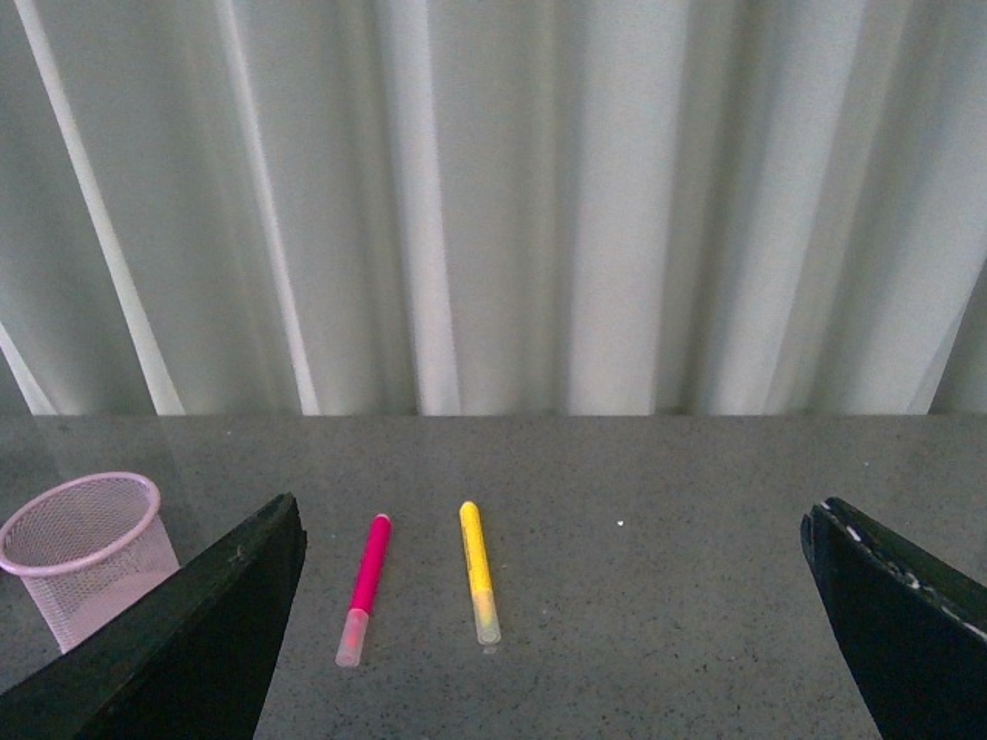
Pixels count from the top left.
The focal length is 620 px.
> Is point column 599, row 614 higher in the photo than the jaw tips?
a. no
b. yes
a
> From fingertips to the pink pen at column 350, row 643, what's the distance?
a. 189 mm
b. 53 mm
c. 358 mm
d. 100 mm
c
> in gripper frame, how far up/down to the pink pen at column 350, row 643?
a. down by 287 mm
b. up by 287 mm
a
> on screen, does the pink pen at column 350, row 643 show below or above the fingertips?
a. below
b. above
a
